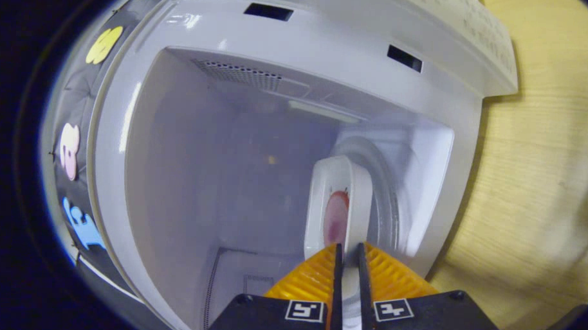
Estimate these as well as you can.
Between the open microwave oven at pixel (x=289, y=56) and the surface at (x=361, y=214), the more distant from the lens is the surface at (x=361, y=214).
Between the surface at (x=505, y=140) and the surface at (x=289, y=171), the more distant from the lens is the surface at (x=289, y=171).
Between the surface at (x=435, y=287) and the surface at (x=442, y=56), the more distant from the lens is the surface at (x=435, y=287).
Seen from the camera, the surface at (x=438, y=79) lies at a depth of 8.9cm.
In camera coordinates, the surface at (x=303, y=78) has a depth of 9.5cm.
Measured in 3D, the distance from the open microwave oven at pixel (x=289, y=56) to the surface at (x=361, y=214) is 12.1cm.
